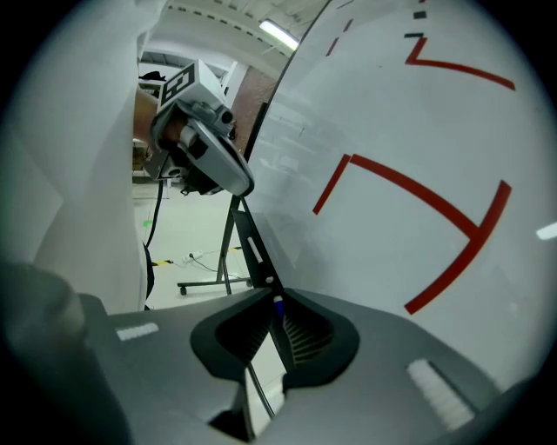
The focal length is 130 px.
Between the surface at (216, 281) and the tray at (245, 240), the greater distance from the camera belongs to the surface at (216, 281).
Along the camera's viewing axis, the surface at (397, 211) is 87mm out.
From where the picture was taken, the surface at (245, 191) is about 139mm away.
The surface at (395, 230) sits 88mm from the camera.
A straight line from the tray at (245, 240) to the surface at (365, 283) would be 237mm long.
